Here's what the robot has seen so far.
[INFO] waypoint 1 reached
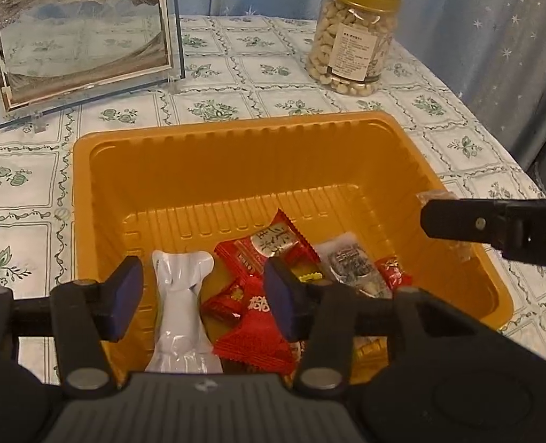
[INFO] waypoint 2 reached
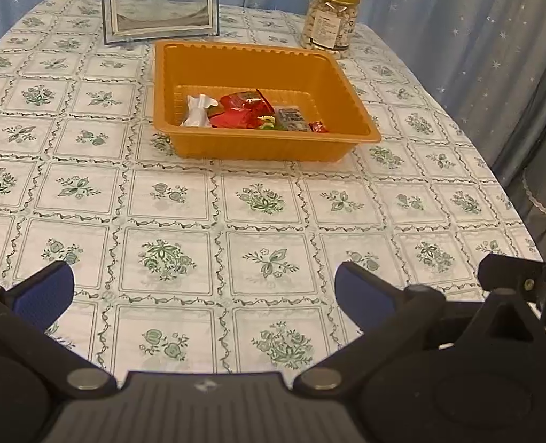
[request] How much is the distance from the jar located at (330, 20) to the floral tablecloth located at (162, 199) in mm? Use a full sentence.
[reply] The direct distance between the jar located at (330, 20) and the floral tablecloth located at (162, 199) works out to 487 mm.
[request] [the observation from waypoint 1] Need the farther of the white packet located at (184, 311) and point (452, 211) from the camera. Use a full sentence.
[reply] Of the white packet located at (184, 311) and point (452, 211), the more distant from the viewpoint is the white packet located at (184, 311).
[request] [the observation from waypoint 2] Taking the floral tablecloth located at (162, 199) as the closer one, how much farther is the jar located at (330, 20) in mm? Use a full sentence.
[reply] The depth of the jar located at (330, 20) minus the depth of the floral tablecloth located at (162, 199) comes out to 256 mm.
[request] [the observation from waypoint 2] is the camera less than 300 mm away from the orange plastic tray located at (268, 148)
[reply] no
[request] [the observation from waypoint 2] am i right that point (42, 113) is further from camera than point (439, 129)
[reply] no
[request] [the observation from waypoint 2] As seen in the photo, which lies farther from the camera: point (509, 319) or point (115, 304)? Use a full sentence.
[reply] Comparing point (509, 319) with point (115, 304), the object at greater depth is point (115, 304).
